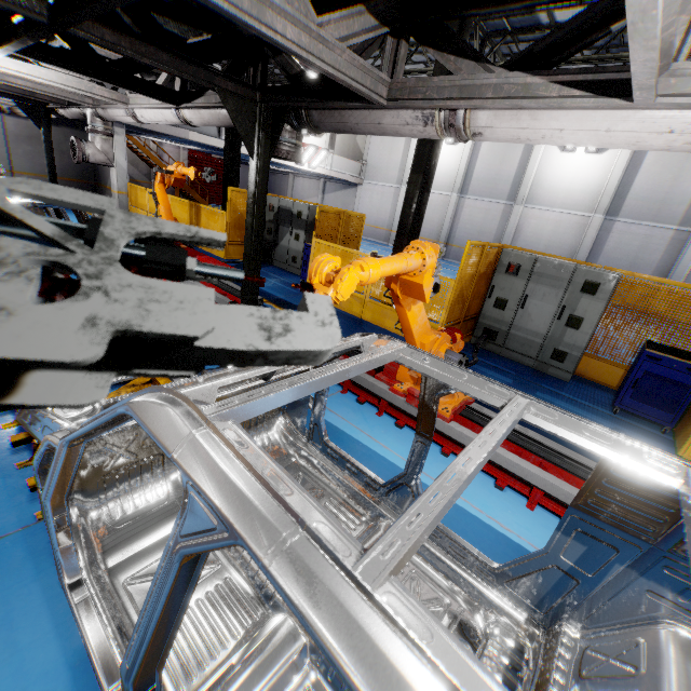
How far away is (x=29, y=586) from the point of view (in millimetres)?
2152

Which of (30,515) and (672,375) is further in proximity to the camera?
(672,375)

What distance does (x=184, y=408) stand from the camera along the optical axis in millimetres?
1099

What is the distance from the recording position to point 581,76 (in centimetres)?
229

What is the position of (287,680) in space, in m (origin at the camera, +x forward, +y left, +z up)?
(1.69, 0.28, -1.64)

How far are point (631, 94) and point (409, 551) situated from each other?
117 inches

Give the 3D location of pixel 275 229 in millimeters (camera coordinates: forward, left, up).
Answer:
(11648, 2348, 3913)

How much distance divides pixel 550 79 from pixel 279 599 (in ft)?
12.4

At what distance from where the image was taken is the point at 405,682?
1.85ft

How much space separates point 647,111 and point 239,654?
398cm

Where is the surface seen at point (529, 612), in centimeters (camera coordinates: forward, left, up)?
(204, -109, -158)

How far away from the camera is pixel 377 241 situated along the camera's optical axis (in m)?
26.7

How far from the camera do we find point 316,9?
135 inches

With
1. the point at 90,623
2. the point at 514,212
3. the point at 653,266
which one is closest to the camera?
the point at 90,623

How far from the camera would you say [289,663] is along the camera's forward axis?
1.72m

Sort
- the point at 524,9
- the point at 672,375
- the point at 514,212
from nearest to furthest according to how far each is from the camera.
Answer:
the point at 524,9 < the point at 672,375 < the point at 514,212

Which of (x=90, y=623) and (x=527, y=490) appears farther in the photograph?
(x=527, y=490)

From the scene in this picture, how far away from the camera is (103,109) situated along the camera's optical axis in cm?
767

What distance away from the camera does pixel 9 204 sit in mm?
365

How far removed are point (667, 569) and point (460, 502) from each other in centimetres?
197

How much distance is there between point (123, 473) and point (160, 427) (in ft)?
5.08

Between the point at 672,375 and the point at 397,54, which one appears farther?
the point at 672,375

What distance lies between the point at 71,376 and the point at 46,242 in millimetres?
169
